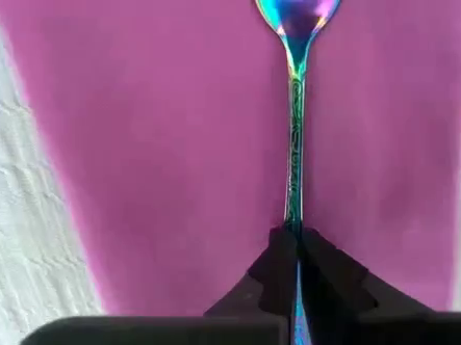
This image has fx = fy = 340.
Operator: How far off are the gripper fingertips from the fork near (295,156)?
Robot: Approximately 0.029 metres
